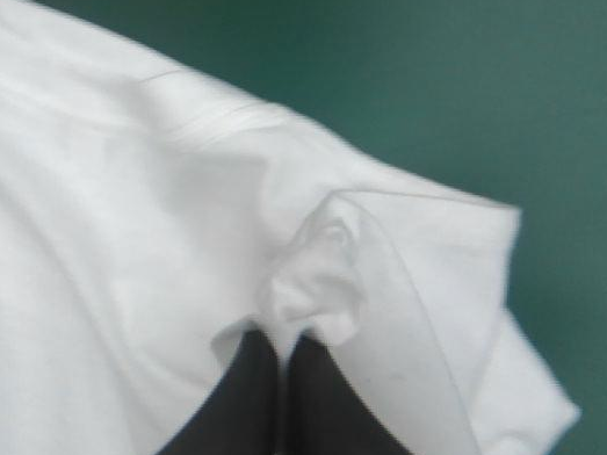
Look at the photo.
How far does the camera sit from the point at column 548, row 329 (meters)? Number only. 0.186
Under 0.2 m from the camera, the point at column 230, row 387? Yep.
